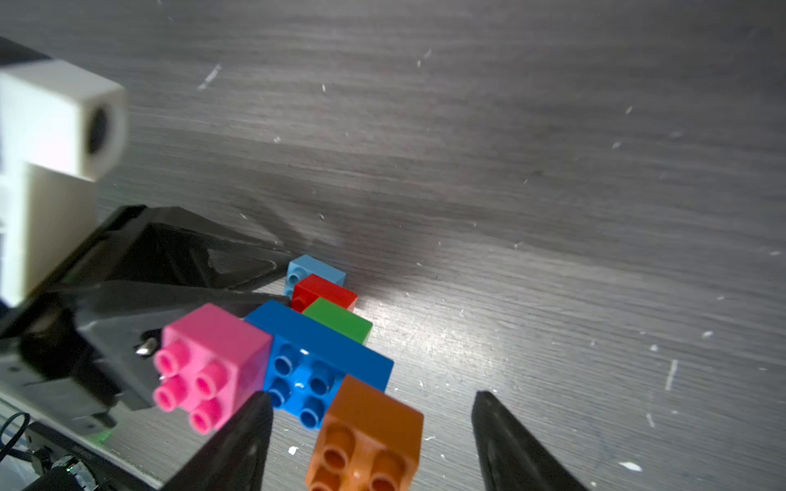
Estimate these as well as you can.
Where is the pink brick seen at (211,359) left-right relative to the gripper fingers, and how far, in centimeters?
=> left by 5.8 centimeters
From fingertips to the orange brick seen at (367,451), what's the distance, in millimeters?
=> around 15 millimeters
